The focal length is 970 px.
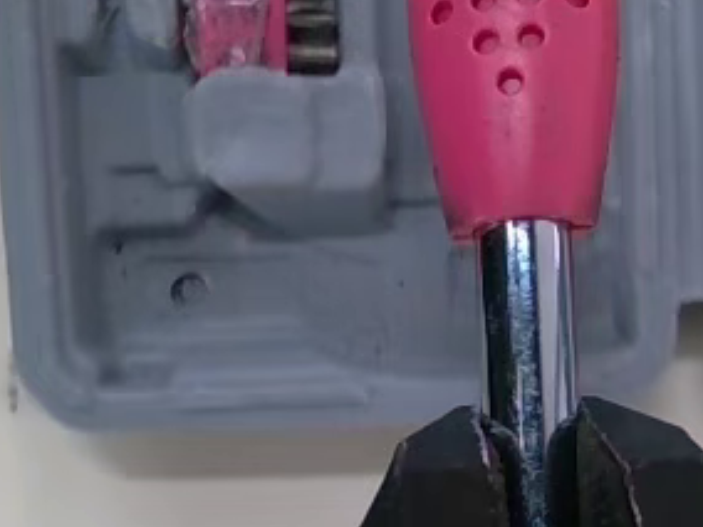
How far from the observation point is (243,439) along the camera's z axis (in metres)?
0.189

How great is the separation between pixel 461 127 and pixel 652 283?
3.16 inches

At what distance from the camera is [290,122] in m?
0.176

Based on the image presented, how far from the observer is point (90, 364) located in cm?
18.1

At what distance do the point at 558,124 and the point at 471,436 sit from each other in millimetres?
33

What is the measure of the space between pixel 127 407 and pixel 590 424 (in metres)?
0.108

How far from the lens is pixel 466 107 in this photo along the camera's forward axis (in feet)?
0.331

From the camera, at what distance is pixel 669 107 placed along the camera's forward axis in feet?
0.555

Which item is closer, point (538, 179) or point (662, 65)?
point (538, 179)

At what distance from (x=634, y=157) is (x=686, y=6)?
0.028 meters

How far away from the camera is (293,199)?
178 mm

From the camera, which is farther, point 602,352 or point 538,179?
point 602,352

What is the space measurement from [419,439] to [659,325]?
3.59 inches

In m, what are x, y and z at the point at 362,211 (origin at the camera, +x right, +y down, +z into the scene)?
(0.002, -0.009, 0.179)

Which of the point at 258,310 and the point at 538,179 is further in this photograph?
the point at 258,310

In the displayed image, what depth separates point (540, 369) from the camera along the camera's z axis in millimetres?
95

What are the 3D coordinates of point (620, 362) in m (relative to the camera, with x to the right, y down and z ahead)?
(0.047, 0.017, 0.167)

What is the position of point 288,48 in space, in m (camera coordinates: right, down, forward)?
(-0.011, -0.038, 0.179)

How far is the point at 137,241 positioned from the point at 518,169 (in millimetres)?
105

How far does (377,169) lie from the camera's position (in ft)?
0.576

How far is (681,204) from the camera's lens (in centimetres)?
16.8
